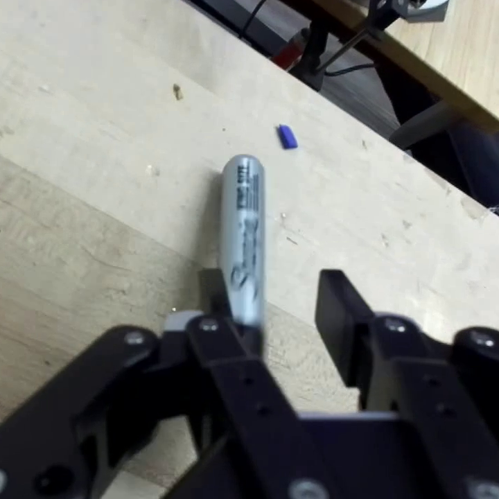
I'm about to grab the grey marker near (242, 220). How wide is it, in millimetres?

19 millimetres or so.

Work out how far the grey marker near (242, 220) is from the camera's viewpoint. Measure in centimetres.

The depth is 22.9 centimetres.

